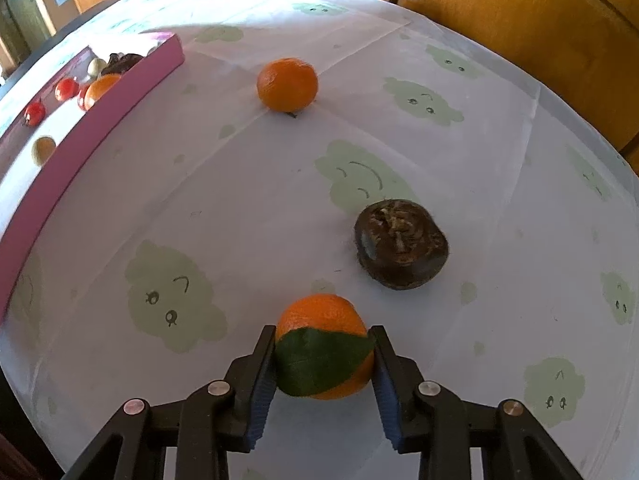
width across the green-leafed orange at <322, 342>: 35 millimeters.
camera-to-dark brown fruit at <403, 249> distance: 122 millimeters.
